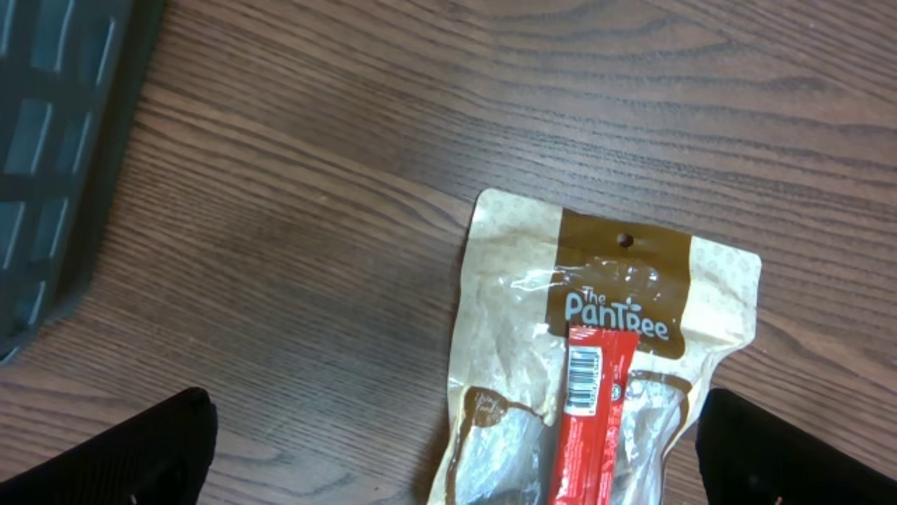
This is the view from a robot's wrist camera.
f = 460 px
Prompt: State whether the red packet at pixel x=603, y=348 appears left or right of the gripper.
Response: right

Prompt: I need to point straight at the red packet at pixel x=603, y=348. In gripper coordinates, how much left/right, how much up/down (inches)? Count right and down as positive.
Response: [2.9, 2.4]

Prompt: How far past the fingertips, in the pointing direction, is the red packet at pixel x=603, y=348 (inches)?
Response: 4.0

